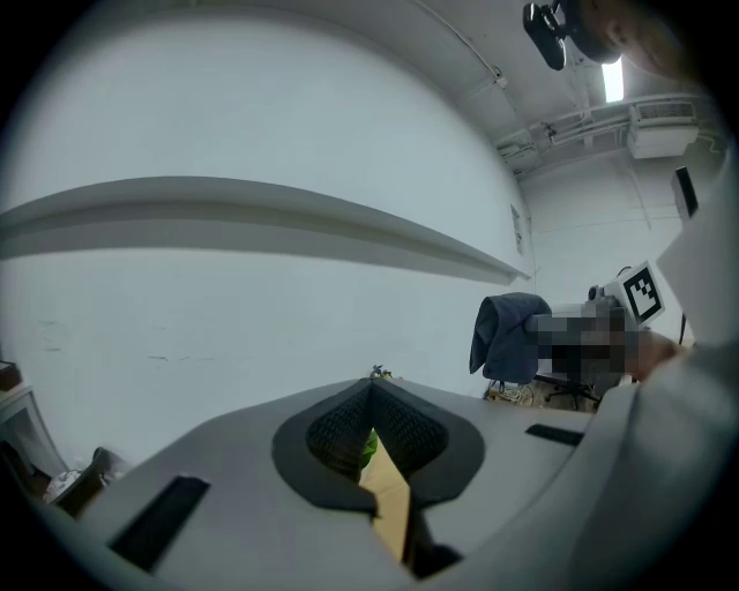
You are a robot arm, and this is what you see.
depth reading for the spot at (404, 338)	82.6 cm.
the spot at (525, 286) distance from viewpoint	192.5 cm.
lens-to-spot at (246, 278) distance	47.8 cm.
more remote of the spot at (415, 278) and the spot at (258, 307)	The spot at (415, 278).
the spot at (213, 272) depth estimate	42.1 cm.
